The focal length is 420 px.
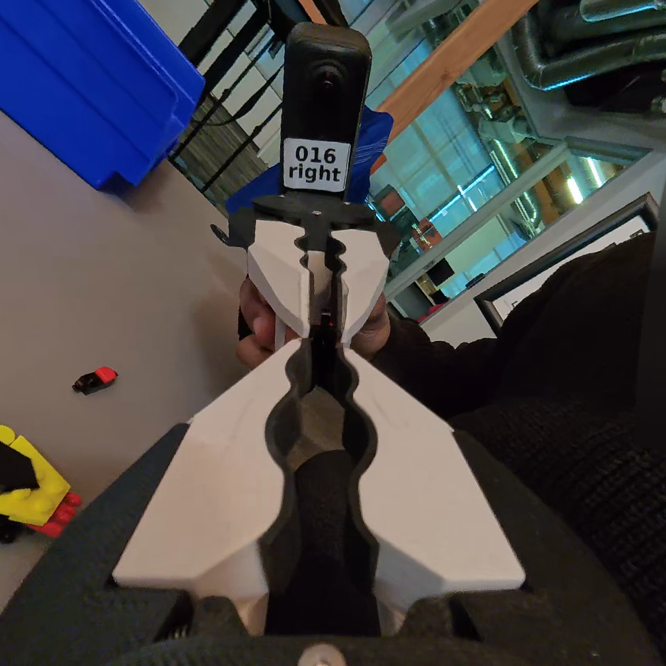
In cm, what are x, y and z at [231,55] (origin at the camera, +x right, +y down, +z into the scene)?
(-50.7, -135.5, 230.4)

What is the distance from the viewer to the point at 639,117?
3051 millimetres

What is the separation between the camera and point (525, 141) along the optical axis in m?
4.711

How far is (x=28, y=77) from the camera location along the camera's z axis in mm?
309

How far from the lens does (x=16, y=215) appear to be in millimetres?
254

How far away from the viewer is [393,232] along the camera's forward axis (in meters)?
0.241

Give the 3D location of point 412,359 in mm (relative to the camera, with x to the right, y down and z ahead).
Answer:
(71, 29, 372)

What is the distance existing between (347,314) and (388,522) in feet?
0.303

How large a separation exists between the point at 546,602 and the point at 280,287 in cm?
13.1

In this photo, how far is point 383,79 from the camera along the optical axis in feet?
16.774

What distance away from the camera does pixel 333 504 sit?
0.791ft

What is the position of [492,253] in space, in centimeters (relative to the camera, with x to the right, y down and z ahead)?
(187.5, -86.0, 507.6)

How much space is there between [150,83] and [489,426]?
1.058 ft

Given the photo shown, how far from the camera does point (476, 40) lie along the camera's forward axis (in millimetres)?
2533

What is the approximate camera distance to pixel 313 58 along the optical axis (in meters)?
0.232
